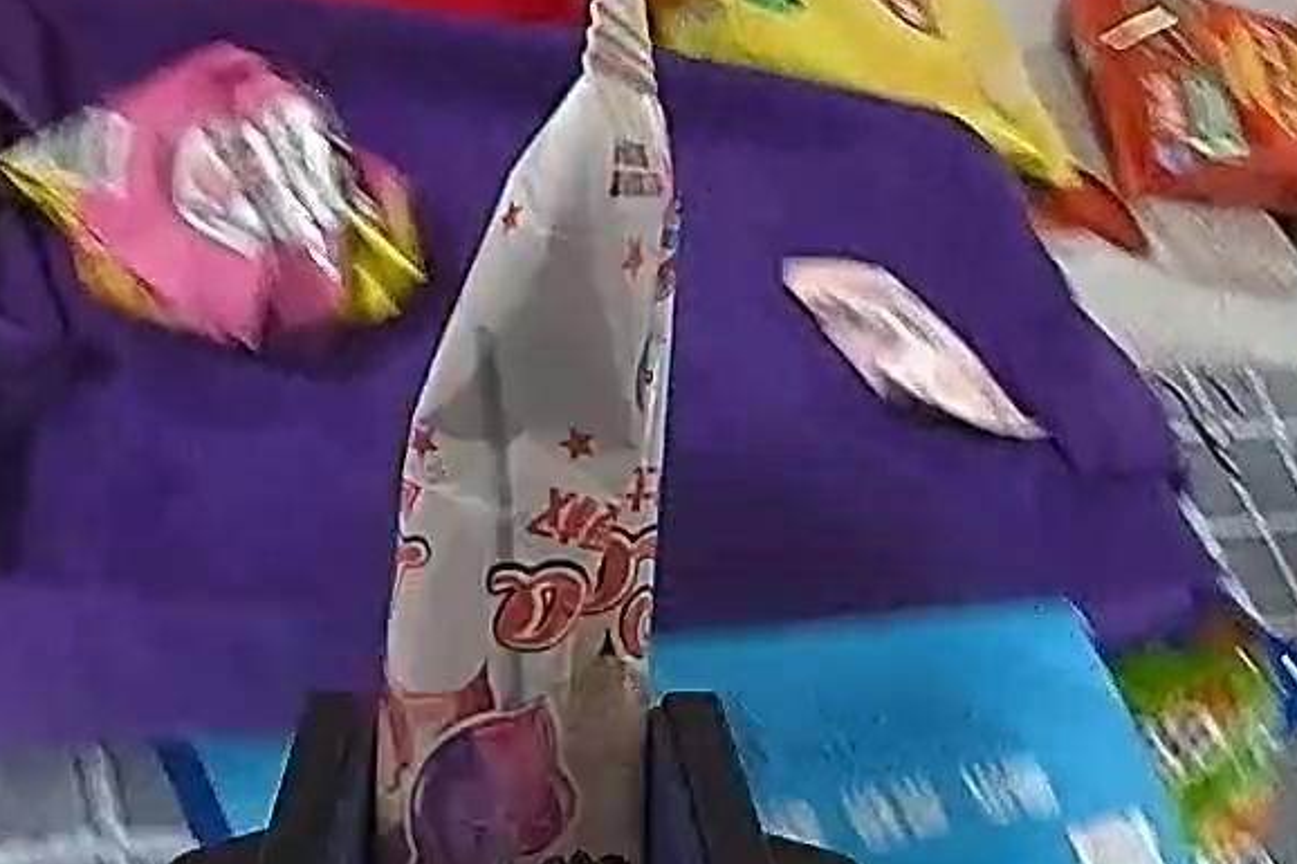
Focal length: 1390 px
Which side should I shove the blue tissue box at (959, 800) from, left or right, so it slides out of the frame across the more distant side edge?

right

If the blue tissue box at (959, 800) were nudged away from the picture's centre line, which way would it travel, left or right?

right

